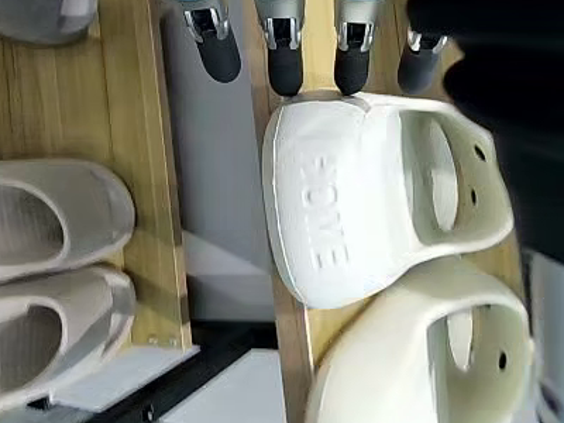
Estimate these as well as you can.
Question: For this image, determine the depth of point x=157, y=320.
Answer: 50.3 cm

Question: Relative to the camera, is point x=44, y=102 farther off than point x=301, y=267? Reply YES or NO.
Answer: YES

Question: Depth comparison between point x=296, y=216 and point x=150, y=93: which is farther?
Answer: Point x=150, y=93

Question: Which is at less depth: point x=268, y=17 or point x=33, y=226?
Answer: Point x=268, y=17

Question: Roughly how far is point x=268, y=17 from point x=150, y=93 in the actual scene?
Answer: 38.1 cm

